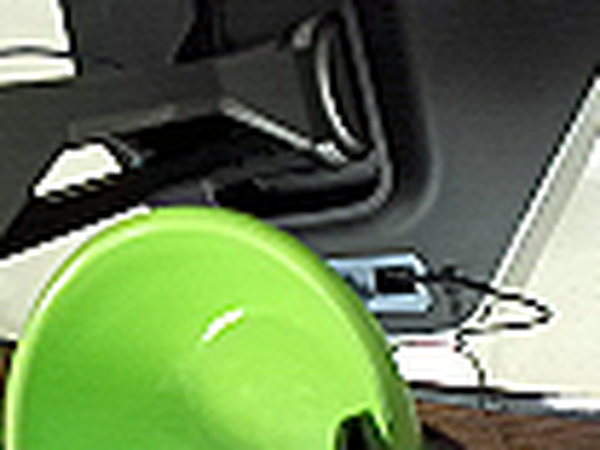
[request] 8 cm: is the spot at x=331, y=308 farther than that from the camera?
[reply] yes
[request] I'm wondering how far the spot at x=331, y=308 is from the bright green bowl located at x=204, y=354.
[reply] 6.1 cm
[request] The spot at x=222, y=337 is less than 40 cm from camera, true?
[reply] yes
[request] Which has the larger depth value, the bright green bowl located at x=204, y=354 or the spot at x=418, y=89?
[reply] the spot at x=418, y=89
